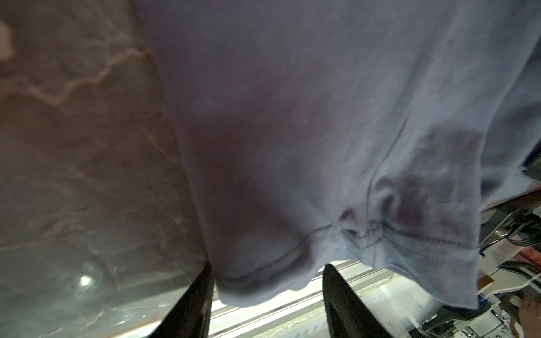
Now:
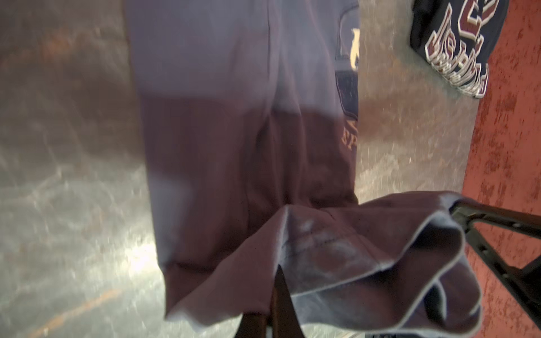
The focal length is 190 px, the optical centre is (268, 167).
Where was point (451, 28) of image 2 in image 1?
out of view
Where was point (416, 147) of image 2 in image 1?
out of view
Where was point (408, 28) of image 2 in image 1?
out of view
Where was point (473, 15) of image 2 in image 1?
out of view
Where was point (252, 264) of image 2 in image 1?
moved
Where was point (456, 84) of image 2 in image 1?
out of view
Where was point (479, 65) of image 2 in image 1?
out of view
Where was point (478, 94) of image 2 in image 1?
out of view
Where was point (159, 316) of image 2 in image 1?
out of view
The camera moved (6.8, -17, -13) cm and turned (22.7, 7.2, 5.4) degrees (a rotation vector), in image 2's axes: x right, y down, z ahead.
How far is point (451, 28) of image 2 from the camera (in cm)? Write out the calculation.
Match in image 1: out of view, so can't triangulate
Depth by eye ≈ 28.2 cm
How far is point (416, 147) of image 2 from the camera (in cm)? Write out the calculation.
Match in image 1: out of view, so can't triangulate
Depth by eye ≈ 34.5 cm
